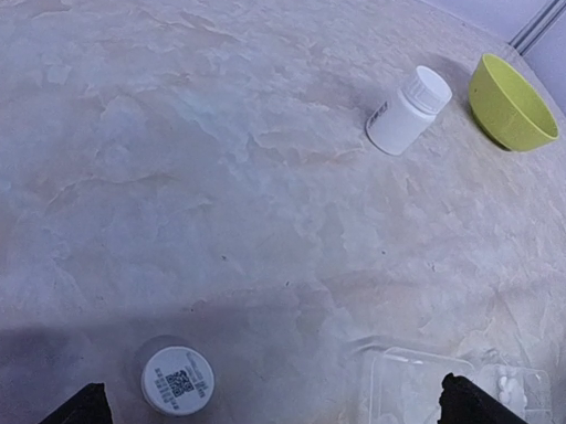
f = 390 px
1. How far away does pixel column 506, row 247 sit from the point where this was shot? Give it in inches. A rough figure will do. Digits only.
10
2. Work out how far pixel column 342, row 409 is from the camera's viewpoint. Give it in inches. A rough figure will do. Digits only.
6
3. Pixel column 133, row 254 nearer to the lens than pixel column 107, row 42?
yep
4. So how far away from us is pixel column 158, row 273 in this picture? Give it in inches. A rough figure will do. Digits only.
6
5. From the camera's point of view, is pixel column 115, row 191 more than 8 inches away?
nope
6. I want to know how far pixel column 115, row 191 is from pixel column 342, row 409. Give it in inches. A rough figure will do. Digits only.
5
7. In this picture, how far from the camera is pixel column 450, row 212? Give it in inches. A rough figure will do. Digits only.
10
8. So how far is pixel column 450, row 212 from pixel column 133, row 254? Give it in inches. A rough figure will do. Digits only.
8
